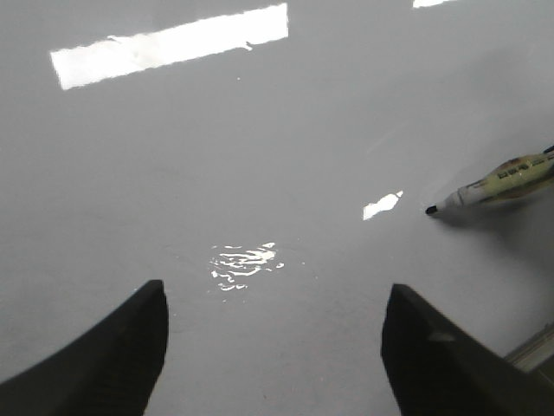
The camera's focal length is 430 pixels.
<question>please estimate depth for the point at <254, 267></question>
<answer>approximately 245 millimeters</answer>
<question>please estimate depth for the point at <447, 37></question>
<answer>approximately 315 millimeters</answer>
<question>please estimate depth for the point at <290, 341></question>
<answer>approximately 246 millimeters</answer>
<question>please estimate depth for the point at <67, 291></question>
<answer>approximately 214 millimeters</answer>
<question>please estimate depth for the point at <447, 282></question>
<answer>approximately 288 millimeters</answer>
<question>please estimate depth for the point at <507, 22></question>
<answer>approximately 335 millimeters</answer>
